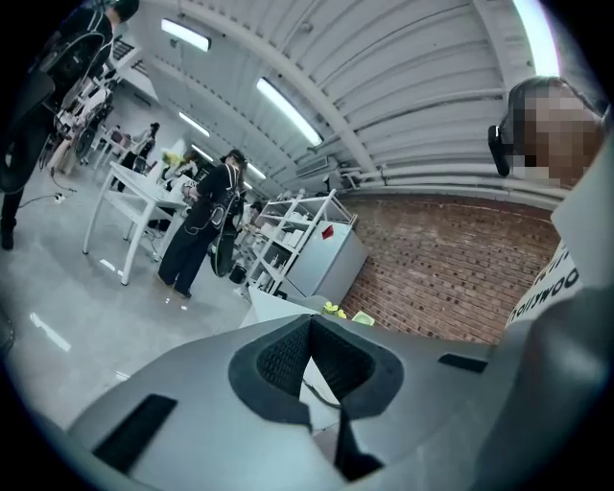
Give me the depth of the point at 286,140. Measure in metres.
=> 2.78 meters
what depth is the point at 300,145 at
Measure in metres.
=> 2.72 meters
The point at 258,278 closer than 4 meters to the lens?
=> yes
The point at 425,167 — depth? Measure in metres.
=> 1.29 meters
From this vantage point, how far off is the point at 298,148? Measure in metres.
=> 2.83 meters
